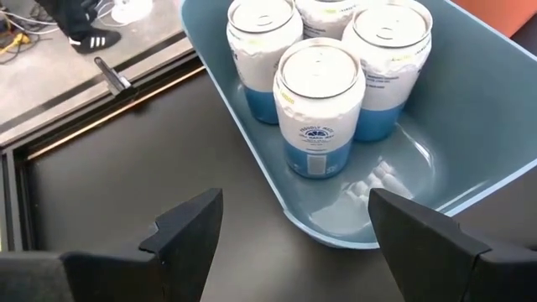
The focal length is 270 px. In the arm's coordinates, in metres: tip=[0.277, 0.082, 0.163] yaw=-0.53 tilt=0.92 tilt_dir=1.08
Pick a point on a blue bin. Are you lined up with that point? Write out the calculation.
Blue bin: at (459, 148)
Where the gripper would land if it went straight down: (295, 229)
Offset right in the picture ≈ 0.152 m
Offset up in the picture ≈ 0.090 m
Picture right, in the arm's axes = (cos(yaw), sin(yaw)) = (cos(-0.53), sin(-0.53)) = (0.863, -0.506)
Picture up, in the arm's axes = (-sin(yaw), cos(yaw)) = (0.506, 0.863)
Move = offset right · picture right + offset up · picture up = 0.152 · (0.863, -0.506) + 0.090 · (0.506, 0.863) = (0.177, 0.001) m
Target = tip + move = (0.277, 0.082) + (0.177, 0.001) = (0.454, 0.083) m
Length of the move = √(0.177² + 0.001²) = 0.177 m
Lined up (within 0.02 m)? 0.177 ≥ 0.02, so no
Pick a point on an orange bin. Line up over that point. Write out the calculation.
Orange bin: at (506, 13)
Where the gripper would land if it went straight down: (295, 229)
Offset right in the picture ≈ 0.241 m
Offset up in the picture ≈ 0.241 m
Picture right, in the arm's axes = (cos(yaw), sin(yaw)) = (cos(-0.53), sin(-0.53)) = (0.863, -0.506)
Picture up, in the arm's axes = (-sin(yaw), cos(yaw)) = (0.506, 0.863)
Move = offset right · picture right + offset up · picture up = 0.241 · (0.863, -0.506) + 0.241 · (0.506, 0.863) = (0.330, 0.086) m
Target = tip + move = (0.277, 0.082) + (0.330, 0.086) = (0.607, 0.168) m
Length of the move = √(0.330² + 0.086²) = 0.341 m
Lined up before moving (within 0.02 m)? 0.341 ≥ 0.02, so no
